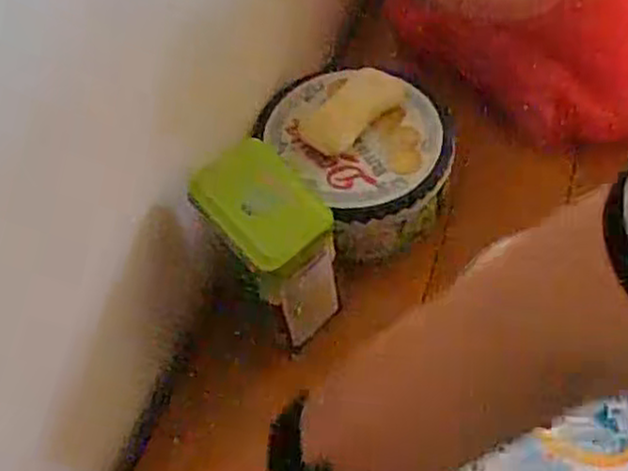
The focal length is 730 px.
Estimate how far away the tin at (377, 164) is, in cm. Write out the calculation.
Edge pixels: (306, 76), (422, 233)
Actual size ≈ 15.5 cm
Size in pixels = √((422 - 306)² + (233 - 76)²) = 195 px
Depth = focal length × actual size / size in pixels = 730 × 15.5 / 195 = 58.0 cm
